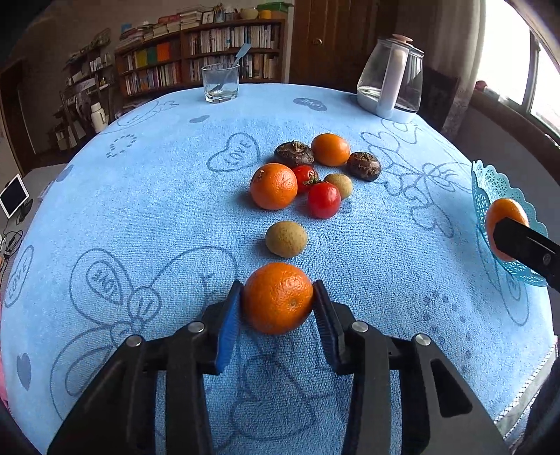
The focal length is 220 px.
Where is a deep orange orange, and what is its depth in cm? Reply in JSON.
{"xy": [279, 291], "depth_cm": 10.1}
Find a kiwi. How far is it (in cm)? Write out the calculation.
Position in the image: (286, 237)
Edge pixels: (267, 230), (305, 247)
Span in the image = √((305 - 267)² + (247 - 230)²) = 42 px
Actual span ≈ 2.7 cm
Depth = focal length · actual span / span in the image = 220 · 2.7 / 42 = 14.1 cm
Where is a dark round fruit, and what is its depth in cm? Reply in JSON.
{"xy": [362, 165], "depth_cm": 20.5}
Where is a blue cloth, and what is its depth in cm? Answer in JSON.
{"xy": [144, 231], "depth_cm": 15.3}
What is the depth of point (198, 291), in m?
0.13
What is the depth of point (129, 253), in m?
0.14
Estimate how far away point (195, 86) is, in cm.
142.8
